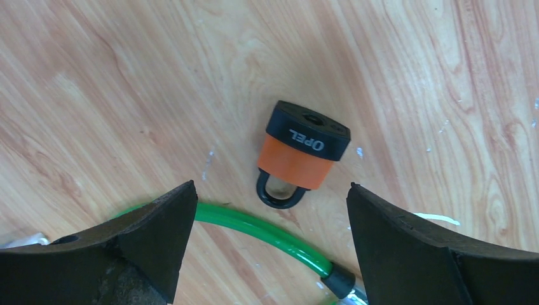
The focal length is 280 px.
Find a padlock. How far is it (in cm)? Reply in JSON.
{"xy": [307, 139], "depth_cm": 14.8}
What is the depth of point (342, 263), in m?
0.215
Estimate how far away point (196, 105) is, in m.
0.177
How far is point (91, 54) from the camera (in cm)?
17.4
